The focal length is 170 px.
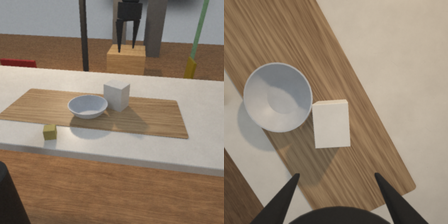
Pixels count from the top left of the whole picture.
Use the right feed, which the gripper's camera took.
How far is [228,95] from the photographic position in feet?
1.207

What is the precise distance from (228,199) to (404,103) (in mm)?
1216

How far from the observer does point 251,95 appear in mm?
338

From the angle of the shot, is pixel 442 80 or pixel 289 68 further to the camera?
pixel 442 80

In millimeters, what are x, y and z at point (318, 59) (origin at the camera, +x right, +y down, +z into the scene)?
(-36, -109, 352)

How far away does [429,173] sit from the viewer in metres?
0.384

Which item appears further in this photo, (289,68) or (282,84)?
(282,84)

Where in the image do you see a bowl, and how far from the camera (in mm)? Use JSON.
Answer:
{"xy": [278, 97], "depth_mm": 360}

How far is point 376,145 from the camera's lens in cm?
37.4

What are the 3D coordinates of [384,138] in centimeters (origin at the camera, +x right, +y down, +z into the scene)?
(10.6, 5.8, 37.2)

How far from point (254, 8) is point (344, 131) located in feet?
0.997

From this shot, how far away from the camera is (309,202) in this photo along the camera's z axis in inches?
15.57

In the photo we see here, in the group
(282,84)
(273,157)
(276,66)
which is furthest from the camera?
(273,157)

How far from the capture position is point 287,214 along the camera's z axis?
404 mm

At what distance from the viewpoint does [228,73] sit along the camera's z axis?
0.359 metres

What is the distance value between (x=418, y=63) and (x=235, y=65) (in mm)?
381

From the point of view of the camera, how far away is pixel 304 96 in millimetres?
350

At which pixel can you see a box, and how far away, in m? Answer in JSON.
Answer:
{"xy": [331, 124], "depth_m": 0.279}

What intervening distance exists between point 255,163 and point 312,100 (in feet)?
0.674
